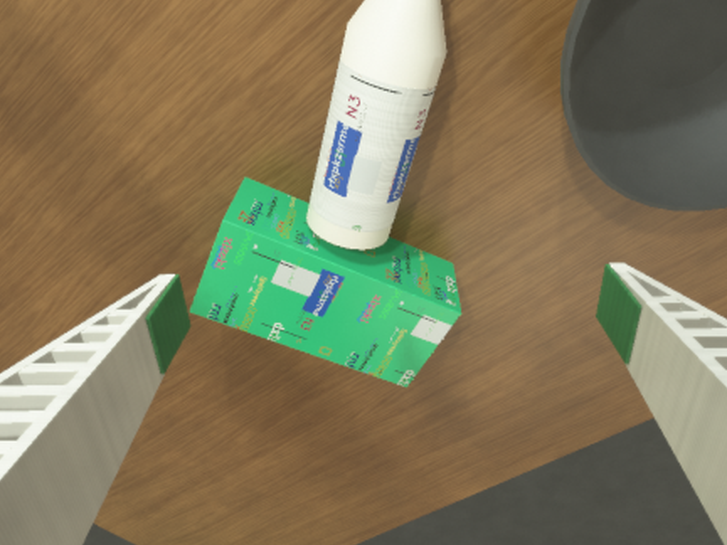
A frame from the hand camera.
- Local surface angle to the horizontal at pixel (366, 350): 0°
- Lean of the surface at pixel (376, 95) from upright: 79°
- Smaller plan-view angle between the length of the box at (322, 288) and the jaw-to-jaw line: 27°
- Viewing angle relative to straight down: 36°
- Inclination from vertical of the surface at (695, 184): 18°
